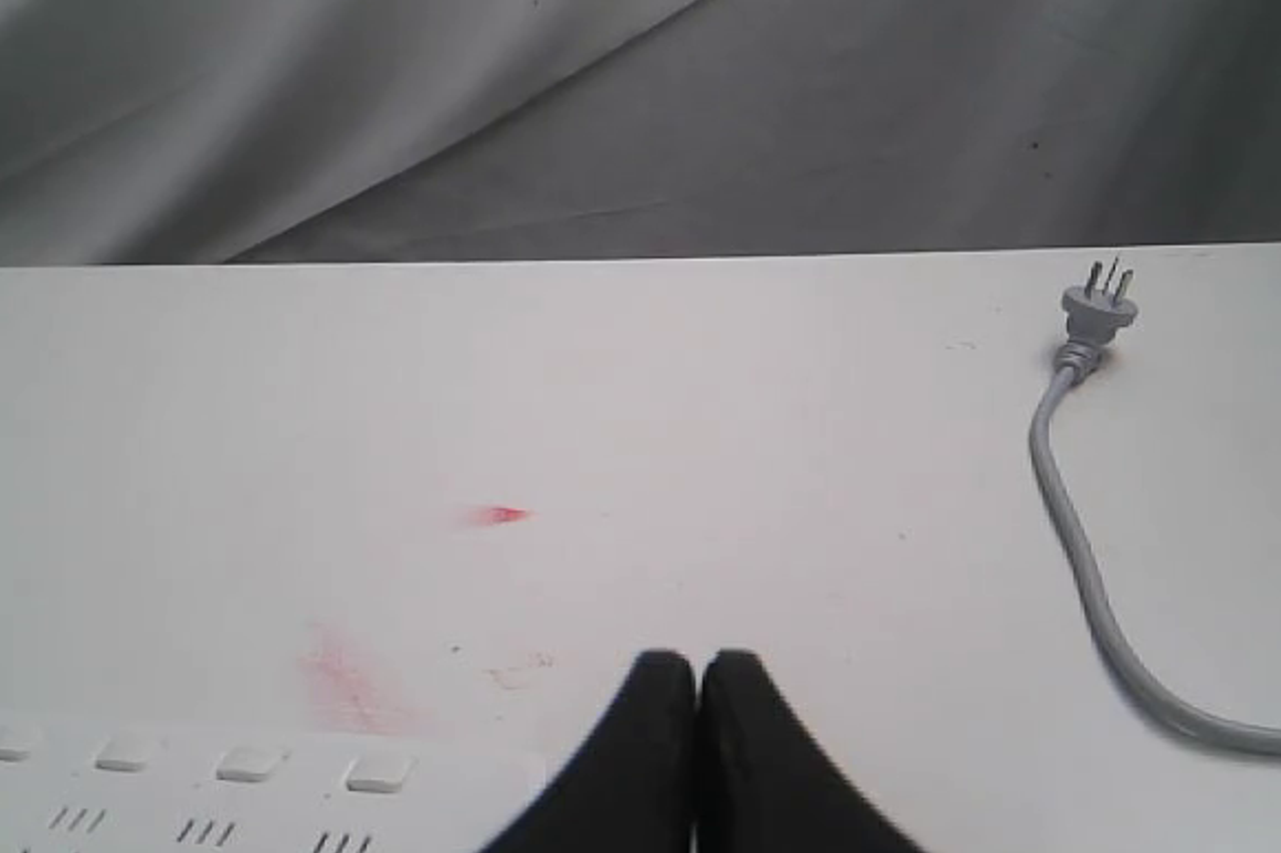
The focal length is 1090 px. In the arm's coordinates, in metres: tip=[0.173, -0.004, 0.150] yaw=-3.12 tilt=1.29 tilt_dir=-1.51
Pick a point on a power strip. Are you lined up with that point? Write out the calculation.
Power strip: at (180, 847)
Where the gripper would land if lowered vertically: below the picture
Error right in the picture ≈ -0.159 m
Error up in the picture ≈ 0.110 m
Picture right, in the arm's axes = (cos(yaw), sin(yaw)) = (cos(-3.12), sin(-3.12)) = (-1.000, -0.022)
Picture up, in the arm's axes = (-sin(yaw), cos(yaw)) = (0.022, -1.000)
Move = error right * picture right + error up * picture up = -0.159 * (-1.000, -0.022) + 0.110 * (0.022, -1.000) = (0.161, -0.107) m
Target = tip + move = (0.173, -0.004) + (0.161, -0.107) = (0.334, -0.111) m
Distance to move = sqrt(0.161^2 + (-0.107)^2) = 0.193 m
Lined up (within 0.02 m)? 0.193 >= 0.02, so no
